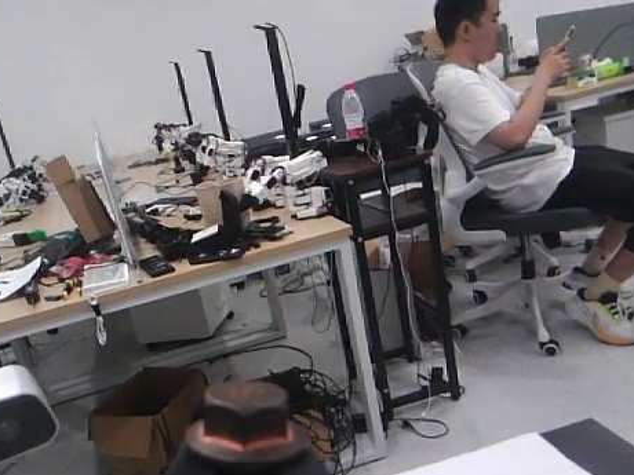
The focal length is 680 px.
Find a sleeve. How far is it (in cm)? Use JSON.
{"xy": [473, 110], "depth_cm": 220.6}
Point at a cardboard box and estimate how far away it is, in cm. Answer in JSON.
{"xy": [139, 426], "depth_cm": 206.1}
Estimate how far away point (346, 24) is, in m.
4.342
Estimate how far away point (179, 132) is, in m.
3.628
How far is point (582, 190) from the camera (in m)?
2.294
